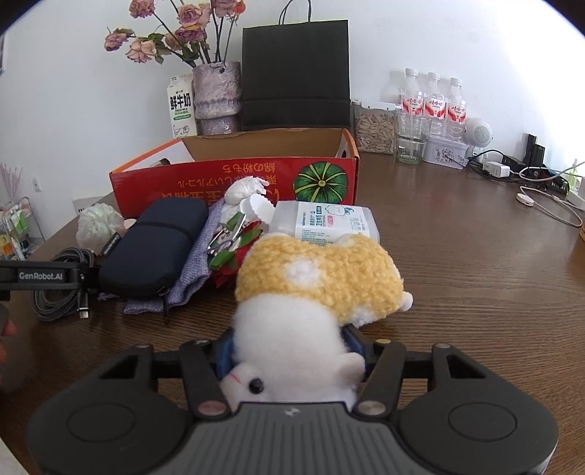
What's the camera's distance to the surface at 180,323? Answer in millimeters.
187

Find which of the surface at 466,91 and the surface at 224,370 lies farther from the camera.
surface at 466,91

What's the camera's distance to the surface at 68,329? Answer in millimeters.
175

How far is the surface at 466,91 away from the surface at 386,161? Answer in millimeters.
367

